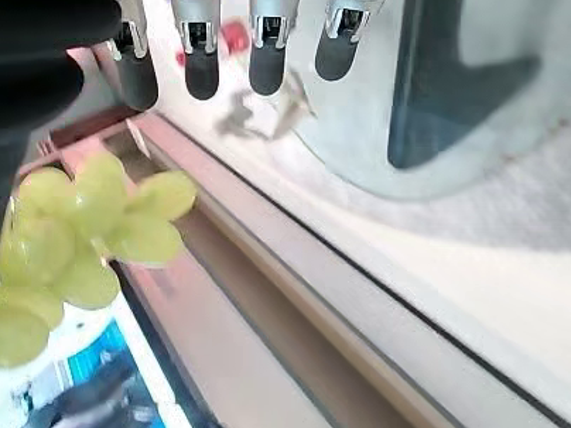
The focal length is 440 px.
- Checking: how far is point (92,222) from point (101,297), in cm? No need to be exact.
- ~3 cm.
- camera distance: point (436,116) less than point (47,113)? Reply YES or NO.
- NO.
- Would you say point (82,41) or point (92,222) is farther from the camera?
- Point (92,222).
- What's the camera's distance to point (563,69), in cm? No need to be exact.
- ~56 cm.
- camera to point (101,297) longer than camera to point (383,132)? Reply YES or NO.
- NO.
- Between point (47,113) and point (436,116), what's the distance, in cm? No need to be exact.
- ~69 cm.
